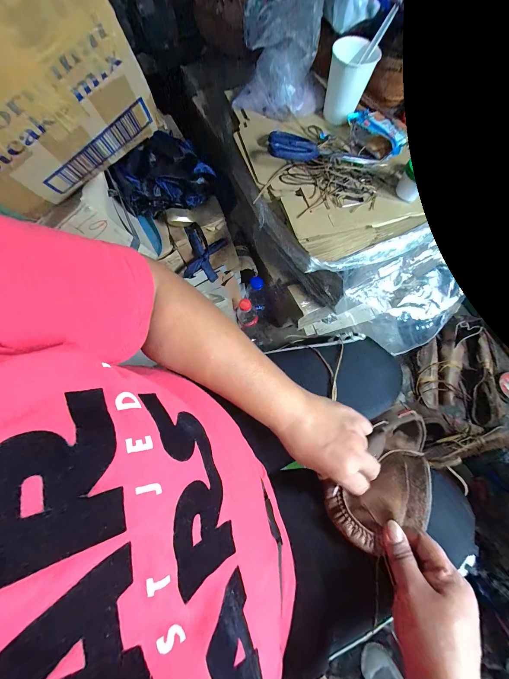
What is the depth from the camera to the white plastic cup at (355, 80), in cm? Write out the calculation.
Opposite edges: (366, 39), (325, 120)
Real span across the view: about 14.4 cm
Apparent span = sqrt((366 - 325)^2 + (120 - 39)^2) = 91 px
Focal length: about 270 px
Depth = focal length * real span / apparent span = 270 * 14.4 / 91 = 42.7 cm
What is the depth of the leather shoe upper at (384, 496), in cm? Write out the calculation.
Opposite edges: (380, 416), (379, 556)
Real span across the view: about 17.8 cm
Apparent span = sqrt((380 - 379)^2 + (556 - 416)^2) = 140 px
Depth = focal length * real span / apparent span = 270 * 17.8 / 140 = 34.3 cm
